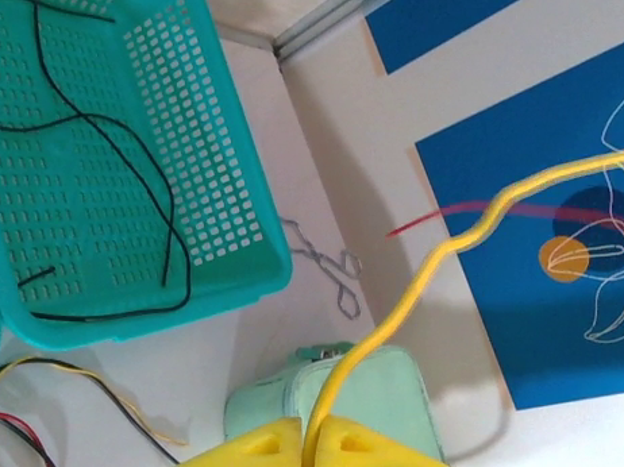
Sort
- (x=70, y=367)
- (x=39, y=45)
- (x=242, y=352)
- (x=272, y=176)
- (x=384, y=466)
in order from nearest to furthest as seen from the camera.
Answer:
(x=384, y=466) → (x=70, y=367) → (x=39, y=45) → (x=242, y=352) → (x=272, y=176)

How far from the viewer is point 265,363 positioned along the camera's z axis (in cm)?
56.4

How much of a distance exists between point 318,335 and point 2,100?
419mm

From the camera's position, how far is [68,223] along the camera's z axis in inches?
16.91

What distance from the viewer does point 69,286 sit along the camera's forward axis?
41.2 cm

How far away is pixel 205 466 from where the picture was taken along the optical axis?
7.2 cm

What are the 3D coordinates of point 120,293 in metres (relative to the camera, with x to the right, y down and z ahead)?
(-0.163, 0.051, 0.447)

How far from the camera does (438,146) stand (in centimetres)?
77.9

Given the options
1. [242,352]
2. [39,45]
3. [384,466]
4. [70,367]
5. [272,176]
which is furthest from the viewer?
[272,176]

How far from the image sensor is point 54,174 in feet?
1.427

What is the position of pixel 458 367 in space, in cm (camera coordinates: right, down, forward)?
(22.0, 20.3, 79.8)

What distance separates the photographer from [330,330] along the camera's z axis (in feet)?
2.237

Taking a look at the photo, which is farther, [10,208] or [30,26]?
[30,26]

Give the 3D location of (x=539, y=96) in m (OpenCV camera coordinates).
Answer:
(0.298, -0.179, 0.705)

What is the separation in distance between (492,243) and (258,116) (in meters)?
0.370

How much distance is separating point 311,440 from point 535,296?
723 mm

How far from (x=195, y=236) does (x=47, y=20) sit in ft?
0.781

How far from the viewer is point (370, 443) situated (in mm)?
79

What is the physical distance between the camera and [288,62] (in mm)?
885

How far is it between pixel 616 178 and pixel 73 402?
65.6 cm

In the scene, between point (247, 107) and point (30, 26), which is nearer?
point (30, 26)

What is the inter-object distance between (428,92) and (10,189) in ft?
1.889

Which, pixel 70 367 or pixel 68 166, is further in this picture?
pixel 68 166
